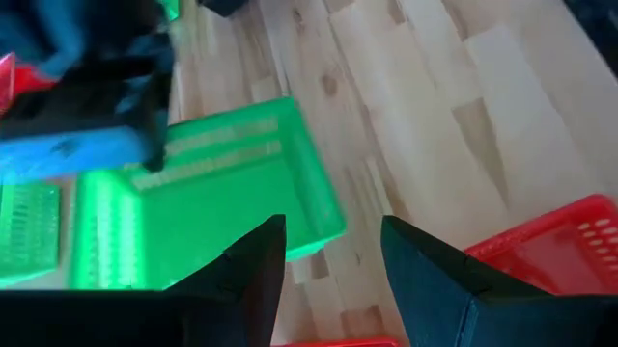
<question>Along the tool's pointing axis, how far past the tip is the green basket at <29, 200>, in metres?</question>
<answer>0.187 m.</answer>
<question>Is the green basket at <29, 200> left or right of the robot hand?</question>
<answer>Left.</answer>
<question>need the TCP aimed at the red basket at <556, 252>, camera frame up or down?</question>
<answer>Down.</answer>
<question>how far forward must the claw go to be level with the red basket at <556, 252>
(Unit: metres)</question>
<answer>0.135 m.</answer>
<question>Work out how far left or right the red basket at <556, 252> is from the claw. (Unit: metres)</question>
<answer>0.204 m right.</answer>
